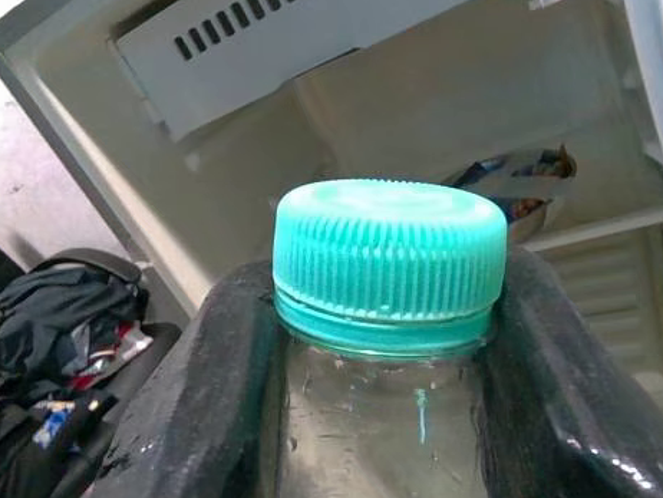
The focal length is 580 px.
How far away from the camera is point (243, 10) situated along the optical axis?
440mm

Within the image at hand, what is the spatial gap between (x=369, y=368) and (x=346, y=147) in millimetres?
705

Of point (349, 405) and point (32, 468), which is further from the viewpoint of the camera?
point (32, 468)

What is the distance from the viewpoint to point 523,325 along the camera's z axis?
7.1cm

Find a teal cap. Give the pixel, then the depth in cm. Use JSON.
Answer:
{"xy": [391, 247], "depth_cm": 6.7}

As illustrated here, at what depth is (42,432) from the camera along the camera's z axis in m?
0.937

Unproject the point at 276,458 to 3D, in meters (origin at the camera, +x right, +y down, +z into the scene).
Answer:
(-0.007, 0.026, 0.073)

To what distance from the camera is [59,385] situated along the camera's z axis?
1026 millimetres

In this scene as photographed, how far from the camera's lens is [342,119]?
74.2 centimetres

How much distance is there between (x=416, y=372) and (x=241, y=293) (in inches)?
1.00

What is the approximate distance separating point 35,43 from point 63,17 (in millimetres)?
38

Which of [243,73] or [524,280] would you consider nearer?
[524,280]

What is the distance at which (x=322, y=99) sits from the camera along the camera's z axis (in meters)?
0.733

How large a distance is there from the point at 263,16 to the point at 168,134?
16.7 centimetres

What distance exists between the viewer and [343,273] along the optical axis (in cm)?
6.9

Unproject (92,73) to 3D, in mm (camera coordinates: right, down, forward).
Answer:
(-206, -151, 494)

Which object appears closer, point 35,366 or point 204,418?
point 204,418

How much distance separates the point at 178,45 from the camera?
484 mm
